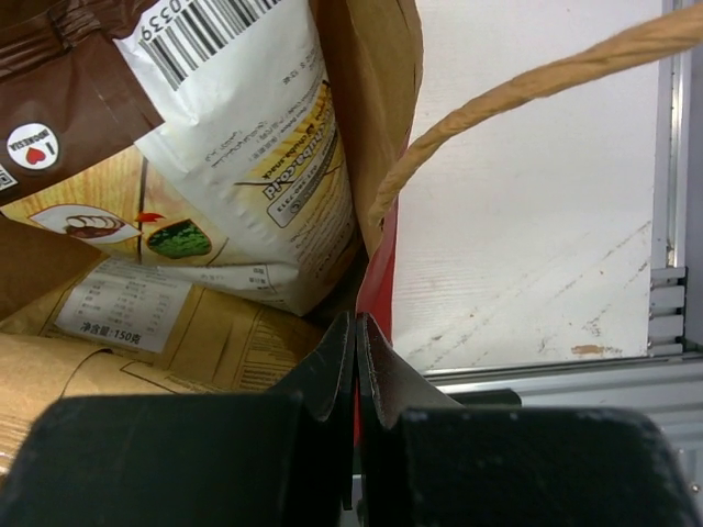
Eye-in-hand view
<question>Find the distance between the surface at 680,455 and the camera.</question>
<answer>Around 42.2 centimetres.</answer>
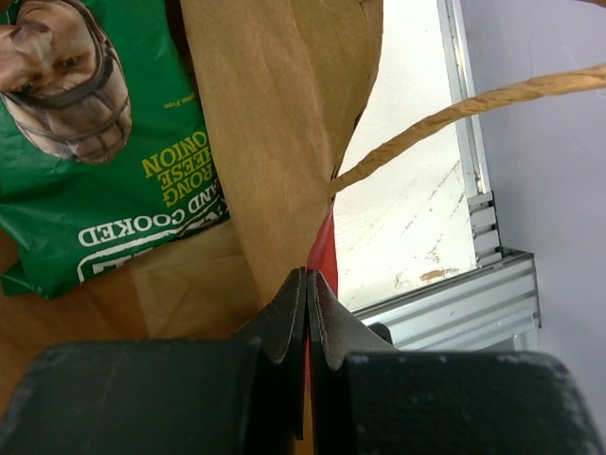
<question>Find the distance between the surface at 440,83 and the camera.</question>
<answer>Around 39.9 centimetres.</answer>
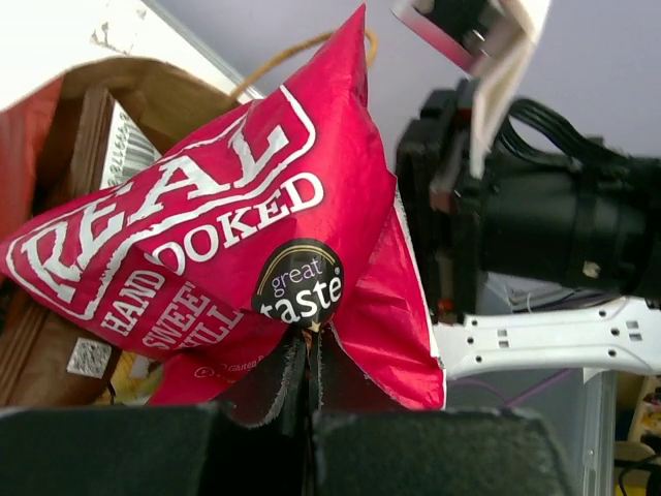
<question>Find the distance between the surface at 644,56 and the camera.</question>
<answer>Around 41.4 centimetres.</answer>
